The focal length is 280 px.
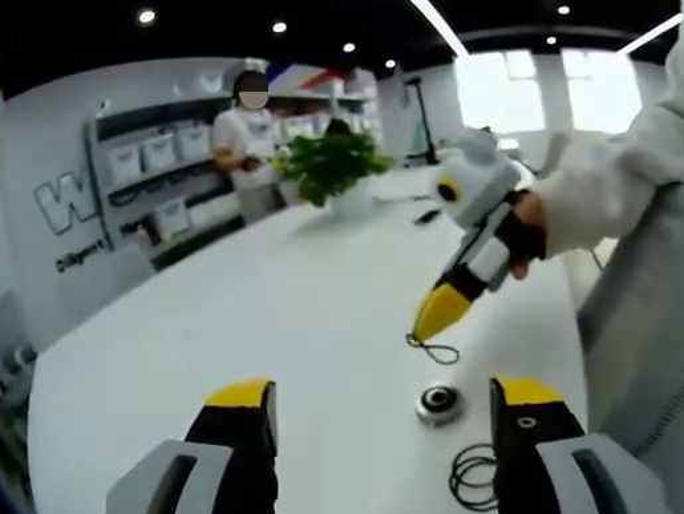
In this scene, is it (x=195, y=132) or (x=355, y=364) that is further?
(x=195, y=132)

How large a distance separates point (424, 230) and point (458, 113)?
4908 mm

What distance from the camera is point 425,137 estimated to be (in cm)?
201.2

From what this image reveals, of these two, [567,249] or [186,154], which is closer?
[567,249]

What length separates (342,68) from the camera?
393.4 centimetres

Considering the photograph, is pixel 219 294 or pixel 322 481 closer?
pixel 322 481

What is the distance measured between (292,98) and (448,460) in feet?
11.105

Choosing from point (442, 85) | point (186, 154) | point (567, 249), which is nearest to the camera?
point (567, 249)

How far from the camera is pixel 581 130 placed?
3149mm

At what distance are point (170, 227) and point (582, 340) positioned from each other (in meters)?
2.462

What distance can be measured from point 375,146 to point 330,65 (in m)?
4.001

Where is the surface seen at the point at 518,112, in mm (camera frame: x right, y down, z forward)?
(3011, -2566, 3720)

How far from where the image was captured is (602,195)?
0.172m

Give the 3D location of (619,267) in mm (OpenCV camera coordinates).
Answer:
(305, 14, 197)

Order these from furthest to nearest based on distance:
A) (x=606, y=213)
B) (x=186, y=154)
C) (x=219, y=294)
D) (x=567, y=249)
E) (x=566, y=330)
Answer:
(x=186, y=154) → (x=219, y=294) → (x=566, y=330) → (x=567, y=249) → (x=606, y=213)

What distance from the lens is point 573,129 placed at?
3.233 meters

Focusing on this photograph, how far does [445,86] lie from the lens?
14.145 ft

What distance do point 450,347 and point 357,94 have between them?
4.396 meters

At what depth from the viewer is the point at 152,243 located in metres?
1.975

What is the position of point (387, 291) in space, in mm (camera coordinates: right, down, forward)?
(72, 56, 445)

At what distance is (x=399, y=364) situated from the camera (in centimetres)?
29.2

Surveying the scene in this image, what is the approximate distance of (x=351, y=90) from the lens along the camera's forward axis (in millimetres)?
3860

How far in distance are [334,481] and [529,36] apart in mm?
5758
